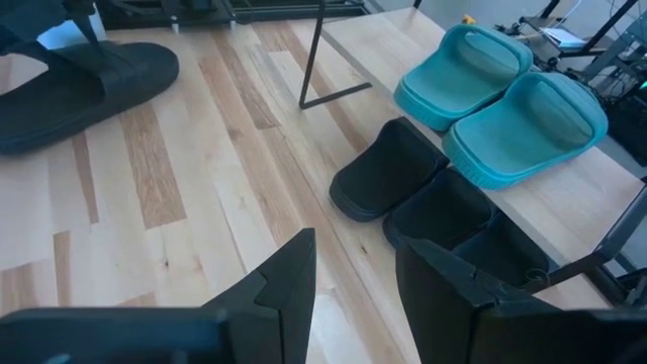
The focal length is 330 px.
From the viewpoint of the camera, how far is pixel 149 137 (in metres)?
0.453

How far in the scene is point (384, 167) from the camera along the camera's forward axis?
0.465m

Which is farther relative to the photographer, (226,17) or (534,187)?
(226,17)

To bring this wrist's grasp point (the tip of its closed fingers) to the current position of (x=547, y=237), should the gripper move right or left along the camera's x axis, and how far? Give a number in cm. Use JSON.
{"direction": "right", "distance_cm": 19.7}

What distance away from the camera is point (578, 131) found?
0.345 meters

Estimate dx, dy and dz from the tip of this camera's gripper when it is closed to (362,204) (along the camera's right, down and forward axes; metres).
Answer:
(0.036, 0.008, 0.311)

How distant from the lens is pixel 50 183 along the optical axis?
1.266 ft

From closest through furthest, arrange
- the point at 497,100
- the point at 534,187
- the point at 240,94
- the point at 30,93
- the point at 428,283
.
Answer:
the point at 428,283 < the point at 534,187 < the point at 497,100 < the point at 30,93 < the point at 240,94

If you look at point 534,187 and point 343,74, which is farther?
point 343,74

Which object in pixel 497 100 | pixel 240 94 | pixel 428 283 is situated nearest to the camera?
pixel 428 283

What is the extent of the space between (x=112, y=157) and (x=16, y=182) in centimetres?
10.0

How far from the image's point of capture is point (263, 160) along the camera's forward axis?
471 millimetres

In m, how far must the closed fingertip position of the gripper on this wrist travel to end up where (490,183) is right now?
0.237

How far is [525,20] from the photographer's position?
2934 millimetres

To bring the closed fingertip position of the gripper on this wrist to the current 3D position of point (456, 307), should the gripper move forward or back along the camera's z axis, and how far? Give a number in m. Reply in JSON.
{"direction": "back", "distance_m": 0.044}

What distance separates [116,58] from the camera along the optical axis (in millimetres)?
442

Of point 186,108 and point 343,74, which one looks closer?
point 186,108

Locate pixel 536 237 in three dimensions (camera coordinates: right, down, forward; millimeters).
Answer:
(200, 51, 310)

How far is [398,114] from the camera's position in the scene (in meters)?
0.594

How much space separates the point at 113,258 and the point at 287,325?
1.213 ft

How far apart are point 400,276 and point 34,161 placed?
486mm

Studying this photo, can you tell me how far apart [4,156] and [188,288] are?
0.931ft

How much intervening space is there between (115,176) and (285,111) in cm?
26.0

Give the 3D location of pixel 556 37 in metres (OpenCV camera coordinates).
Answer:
(1.999, -1.262, 2.813)

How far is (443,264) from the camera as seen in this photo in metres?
0.077

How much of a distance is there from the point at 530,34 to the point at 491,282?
357.1 cm

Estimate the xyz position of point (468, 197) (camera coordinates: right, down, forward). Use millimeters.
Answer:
(202, 20, 464)
